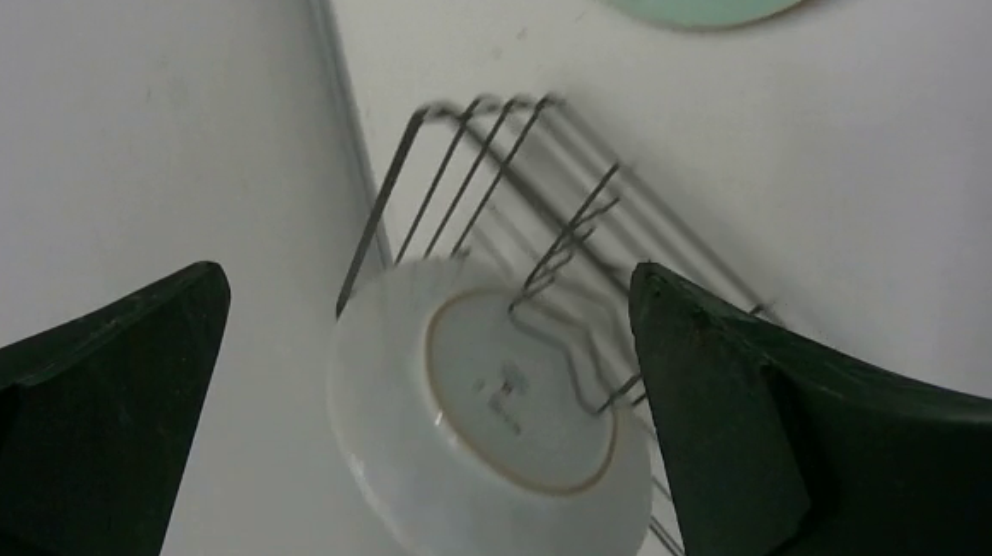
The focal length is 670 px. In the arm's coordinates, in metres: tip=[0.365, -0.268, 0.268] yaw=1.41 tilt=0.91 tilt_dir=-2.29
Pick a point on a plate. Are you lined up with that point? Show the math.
Plate: at (516, 492)
Where the gripper would land if it went straight down: (839, 74)
Offset right in the picture ≈ -0.048 m
Offset up in the picture ≈ -0.183 m
Picture right, in the arm's axes = (cos(yaw), sin(yaw)) = (cos(1.41), sin(1.41)) = (0.160, 0.987)
Picture up, in the arm's axes = (-sin(yaw), cos(yaw)) = (-0.987, 0.160)
Move = offset right * picture right + offset up * picture up = -0.048 * (0.160, 0.987) + (-0.183) * (-0.987, 0.160) = (0.173, -0.077) m
Goal = tip + move = (0.365, -0.268) + (0.173, -0.077) = (0.538, -0.345) m
Distance to move = sqrt(0.173^2 + (-0.077)^2) = 0.189 m
Lined up (within 0.02 m)? 0.189 >= 0.02, so no
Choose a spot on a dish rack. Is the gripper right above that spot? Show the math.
Dish rack: at (511, 185)
Where the gripper would land if it went straight down: (839, 74)
Offset right in the picture ≈ -0.193 m
Offset up in the picture ≈ -0.116 m
Picture right, in the arm's axes = (cos(yaw), sin(yaw)) = (cos(1.41), sin(1.41)) = (0.160, 0.987)
Picture up, in the arm's axes = (-sin(yaw), cos(yaw)) = (-0.987, 0.160)
Move = offset right * picture right + offset up * picture up = -0.193 * (0.160, 0.987) + (-0.116) * (-0.987, 0.160) = (0.084, -0.209) m
Goal = tip + move = (0.365, -0.268) + (0.084, -0.209) = (0.449, -0.477) m
Distance to move = sqrt(0.084^2 + (-0.209)^2) = 0.225 m
Lined up (within 0.02 m)? 0.225 >= 0.02, so no
